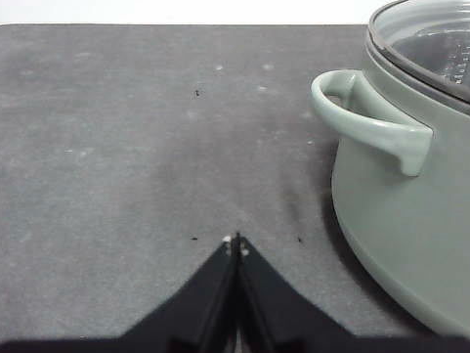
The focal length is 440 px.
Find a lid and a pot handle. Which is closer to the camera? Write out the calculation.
Lid: at (468, 40), depth ≈ 31.8 cm
Pot handle: at (407, 142), depth ≈ 19.4 cm
Compare the depths: 19.4 < 31.8
Closer to the camera: pot handle
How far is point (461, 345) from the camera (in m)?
0.056
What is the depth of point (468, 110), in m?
0.177
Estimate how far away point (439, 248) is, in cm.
20.5
